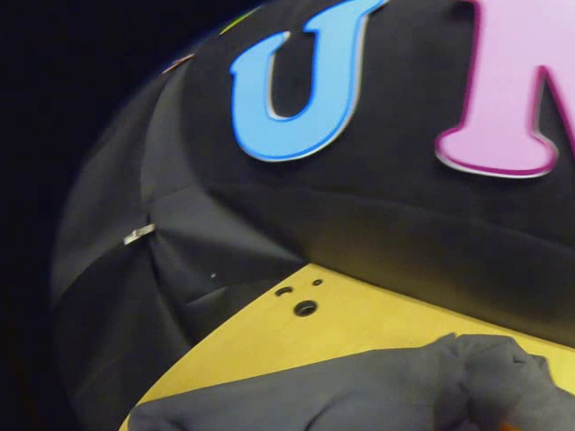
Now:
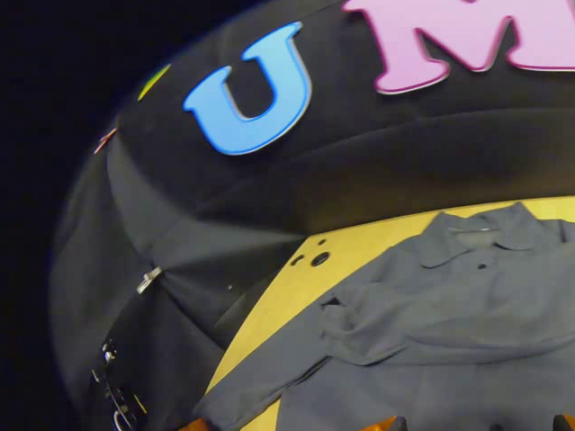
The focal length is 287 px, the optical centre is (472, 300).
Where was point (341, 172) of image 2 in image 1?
[357, 229]
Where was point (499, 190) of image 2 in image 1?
[529, 324]
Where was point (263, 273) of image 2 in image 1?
[249, 277]
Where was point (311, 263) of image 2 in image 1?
[297, 306]
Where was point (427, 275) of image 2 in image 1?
[397, 411]
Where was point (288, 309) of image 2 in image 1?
[246, 358]
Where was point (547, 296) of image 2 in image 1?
out of view
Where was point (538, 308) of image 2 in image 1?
out of view
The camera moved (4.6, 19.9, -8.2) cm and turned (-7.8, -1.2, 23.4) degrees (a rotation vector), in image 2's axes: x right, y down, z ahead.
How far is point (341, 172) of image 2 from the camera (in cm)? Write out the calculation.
In image 1: (357, 229)
Lens distortion: too large to triangulate
Depth ≈ 49.6 cm
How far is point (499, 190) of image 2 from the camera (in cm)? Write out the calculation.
In image 1: (529, 324)
Lens distortion: too large to triangulate
Depth ≈ 55.5 cm
